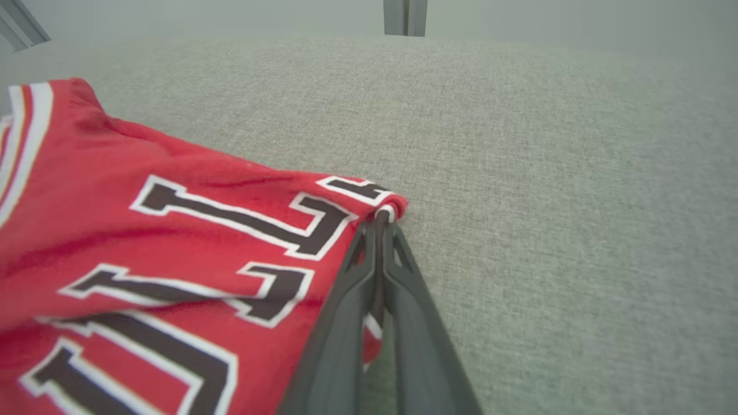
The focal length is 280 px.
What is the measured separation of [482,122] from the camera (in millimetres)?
157

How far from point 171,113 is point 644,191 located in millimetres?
269

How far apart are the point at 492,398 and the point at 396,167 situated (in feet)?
0.320

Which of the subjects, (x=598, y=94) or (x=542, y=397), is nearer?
(x=542, y=397)

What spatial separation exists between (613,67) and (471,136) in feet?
0.486

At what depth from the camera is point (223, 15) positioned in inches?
23.33

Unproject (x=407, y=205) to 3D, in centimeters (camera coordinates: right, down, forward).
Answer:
(1.7, 0.0, 12.5)

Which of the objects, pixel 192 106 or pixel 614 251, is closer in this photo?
pixel 614 251

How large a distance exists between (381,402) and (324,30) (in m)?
0.628

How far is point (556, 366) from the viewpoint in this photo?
85 millimetres

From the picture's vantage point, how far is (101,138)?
118 millimetres

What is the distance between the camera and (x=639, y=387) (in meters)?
0.081

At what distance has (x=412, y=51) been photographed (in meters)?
0.226

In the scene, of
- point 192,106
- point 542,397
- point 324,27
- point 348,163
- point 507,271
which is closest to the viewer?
point 542,397

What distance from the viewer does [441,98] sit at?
175 mm

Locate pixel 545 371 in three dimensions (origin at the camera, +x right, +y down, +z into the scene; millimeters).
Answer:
(54, 51, 85)

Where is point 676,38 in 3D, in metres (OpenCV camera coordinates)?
(0.479, -0.259, 0.410)

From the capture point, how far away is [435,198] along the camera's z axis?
0.414 feet

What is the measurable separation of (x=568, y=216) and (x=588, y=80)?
0.130 m

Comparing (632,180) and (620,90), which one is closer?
(632,180)

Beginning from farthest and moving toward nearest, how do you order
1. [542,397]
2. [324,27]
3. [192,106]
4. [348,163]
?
[324,27], [192,106], [348,163], [542,397]

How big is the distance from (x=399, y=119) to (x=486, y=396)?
0.442 feet

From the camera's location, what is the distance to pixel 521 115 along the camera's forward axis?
16.0 cm
